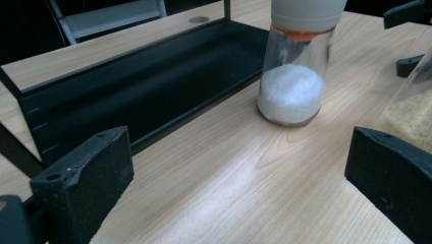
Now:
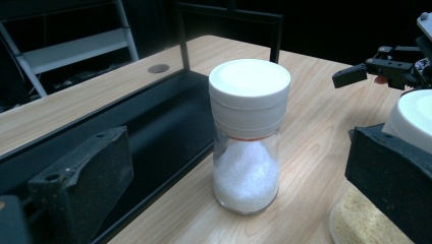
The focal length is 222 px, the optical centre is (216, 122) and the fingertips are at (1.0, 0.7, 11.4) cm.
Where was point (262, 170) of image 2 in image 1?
[308, 82]
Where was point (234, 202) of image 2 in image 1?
[280, 110]
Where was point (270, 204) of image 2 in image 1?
[311, 119]
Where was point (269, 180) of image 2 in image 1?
[315, 91]
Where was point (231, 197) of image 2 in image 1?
[277, 105]
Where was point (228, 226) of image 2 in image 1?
[271, 134]
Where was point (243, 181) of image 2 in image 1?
[289, 91]
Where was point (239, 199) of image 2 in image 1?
[285, 106]
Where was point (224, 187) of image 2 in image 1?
[271, 96]
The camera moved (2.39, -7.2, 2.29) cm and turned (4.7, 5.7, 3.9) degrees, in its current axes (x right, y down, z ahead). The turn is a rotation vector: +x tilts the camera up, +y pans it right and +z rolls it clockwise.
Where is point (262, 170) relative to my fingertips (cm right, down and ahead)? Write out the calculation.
In image 1: (308, 82)
Lens distortion: small
Corrected for the turn = (308, 82) rotated by (-4.7, -5.7, -3.9) degrees = (280, 96)
Parallax in y = 96 - 170 = -74 px
Pixels from centre = 96 - 122 = -26 px
Depth = (focal length · move down - pixels from centre · move ahead) / parallax = (222 · (-7.2) - (-26) · 2.29) / (-74) = (-1598.4 - (-59.54)) / (-74) = -1538.86 / (-74) = 20.8 cm
Right of the camera = (x - centre x) · depth / focal length = (262 - 216) · 20.8 / 222 = 4.3 cm
Down from the camera = (y - centre y) · depth / focal length = (170 - 122) · 20.8 / 222 = 4.5 cm
From the fingertips = (right, down, depth) - fingertips = (4.3, 4.5, 20.8) - (1.0, 0.7, 11.4) = (3.3, 3.8, 9.4) cm
If I closed now, would that point be between the fingertips? no
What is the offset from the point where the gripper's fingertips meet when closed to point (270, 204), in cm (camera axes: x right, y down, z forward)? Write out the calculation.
In image 1: (311, 119)
Lens distortion: small
Corrected for the turn = (311, 119) rotated by (-4.7, -5.7, -3.9) degrees = (286, 132)
Parallax in y = 132 - 204 = -72 px
Pixels from centre = 132 - 122 = 10 px
Depth = (focal length · move down - pixels from centre · move ahead) / parallax = (222 · (-7.2) - 10 · 2.29) / (-72) = (-1598.4 - 22.9) / (-72) = -1621.3 / (-72) = 22.5 cm
Right of the camera = (x - centre x) · depth / focal length = (270 - 216) · 22.5 / 222 = 5.5 cm
Down from the camera = (y - centre y) · depth / focal length = (204 - 122) · 22.5 / 222 = 8.3 cm
From the fingertips = (right, down, depth) - fingertips = (5.5, 8.3, 22.5) - (1.0, 0.7, 11.4) = (4.5, 7.6, 11.1) cm
If I closed now, would that point be between the fingertips? no
